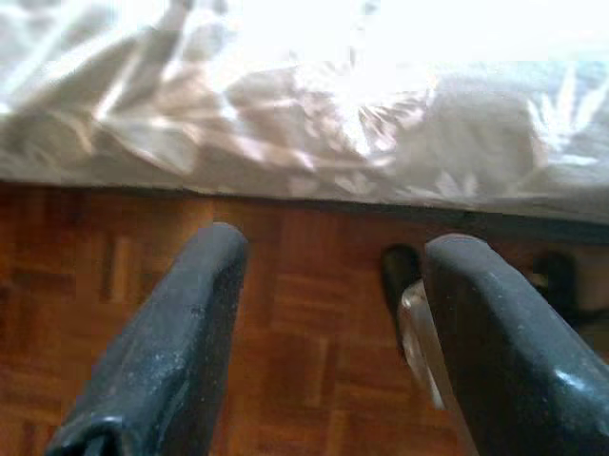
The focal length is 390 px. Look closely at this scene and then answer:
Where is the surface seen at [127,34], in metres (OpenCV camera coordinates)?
(-0.110, -0.120, 0.235)

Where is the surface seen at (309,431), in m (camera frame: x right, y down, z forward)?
(0.010, 0.390, 0.727)

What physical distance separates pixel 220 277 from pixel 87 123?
248 millimetres

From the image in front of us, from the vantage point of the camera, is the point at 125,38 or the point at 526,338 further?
the point at 125,38

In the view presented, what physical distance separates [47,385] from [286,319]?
0.600m

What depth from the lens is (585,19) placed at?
0.725 ft

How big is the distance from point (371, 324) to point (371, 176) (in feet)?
1.576

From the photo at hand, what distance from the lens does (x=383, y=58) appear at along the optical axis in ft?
0.771

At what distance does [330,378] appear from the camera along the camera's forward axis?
718 millimetres

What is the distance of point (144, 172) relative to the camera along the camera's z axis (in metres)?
0.299

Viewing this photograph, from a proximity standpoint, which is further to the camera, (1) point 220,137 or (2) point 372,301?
(2) point 372,301

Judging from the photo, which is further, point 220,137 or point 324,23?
point 220,137

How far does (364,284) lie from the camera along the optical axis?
0.706 metres

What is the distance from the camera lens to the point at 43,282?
34.34 inches

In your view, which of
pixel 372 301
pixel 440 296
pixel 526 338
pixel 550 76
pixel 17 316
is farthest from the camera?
pixel 17 316

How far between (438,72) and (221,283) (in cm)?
21.7

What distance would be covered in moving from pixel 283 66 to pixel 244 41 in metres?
0.029

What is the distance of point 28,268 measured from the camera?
87.5 cm

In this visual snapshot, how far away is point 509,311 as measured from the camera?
0.065 metres

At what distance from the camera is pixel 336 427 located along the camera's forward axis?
722mm

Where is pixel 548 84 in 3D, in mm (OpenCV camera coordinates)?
(148, -87, 229)

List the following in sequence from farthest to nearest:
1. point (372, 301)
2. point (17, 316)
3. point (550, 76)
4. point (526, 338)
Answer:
point (17, 316) → point (372, 301) → point (550, 76) → point (526, 338)
